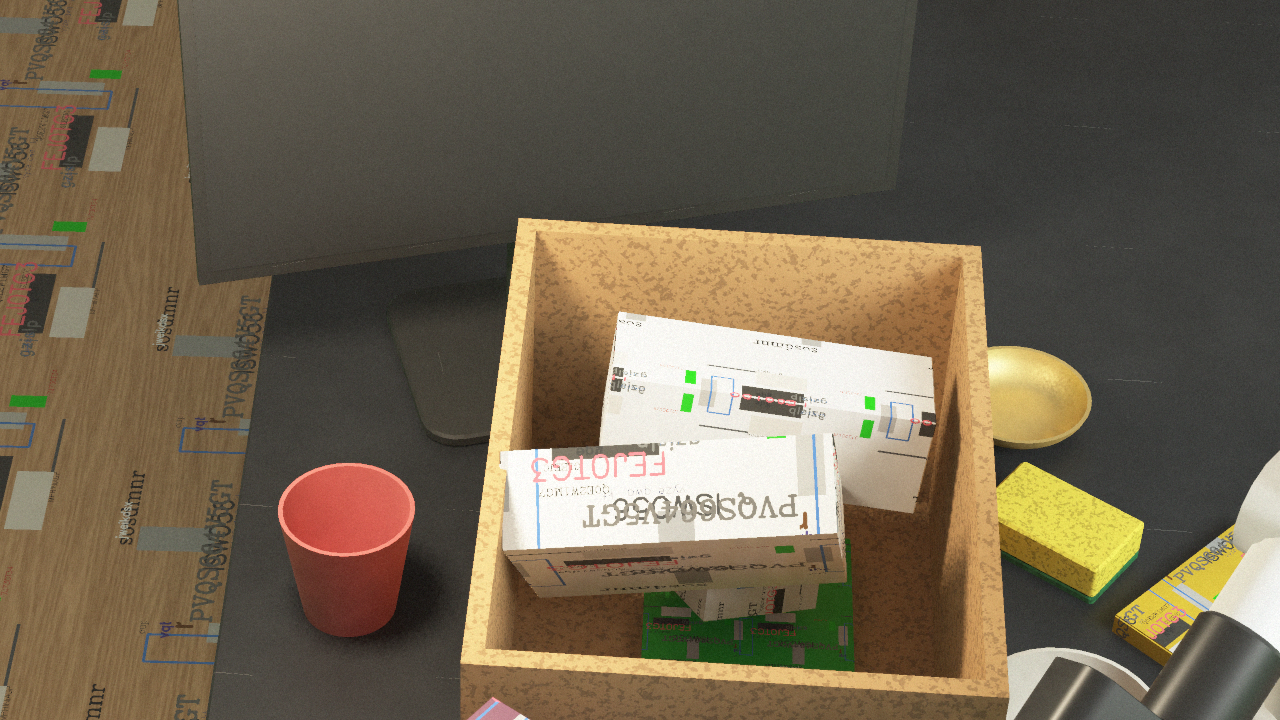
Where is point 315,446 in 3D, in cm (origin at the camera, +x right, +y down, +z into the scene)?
(-22.7, 6.1, 207.4)

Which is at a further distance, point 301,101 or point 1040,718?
point 301,101

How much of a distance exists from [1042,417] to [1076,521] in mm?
141

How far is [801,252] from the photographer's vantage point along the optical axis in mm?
1914

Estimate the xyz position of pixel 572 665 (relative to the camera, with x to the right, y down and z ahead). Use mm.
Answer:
(-37, 167, 1619)

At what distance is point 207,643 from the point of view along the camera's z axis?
112.81 inches

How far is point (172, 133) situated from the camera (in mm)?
3496

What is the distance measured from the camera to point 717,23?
2004 millimetres

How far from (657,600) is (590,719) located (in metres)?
0.312

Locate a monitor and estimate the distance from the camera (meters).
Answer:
[515,137], 2.019 meters

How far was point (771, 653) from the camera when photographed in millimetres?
1916

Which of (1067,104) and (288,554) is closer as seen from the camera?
(288,554)

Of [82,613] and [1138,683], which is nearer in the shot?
[1138,683]

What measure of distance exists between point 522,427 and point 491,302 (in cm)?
30.8

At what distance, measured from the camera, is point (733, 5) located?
6.554 feet

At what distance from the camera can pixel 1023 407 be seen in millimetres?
2129

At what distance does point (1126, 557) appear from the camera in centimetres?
200.0

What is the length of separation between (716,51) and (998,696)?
582 millimetres
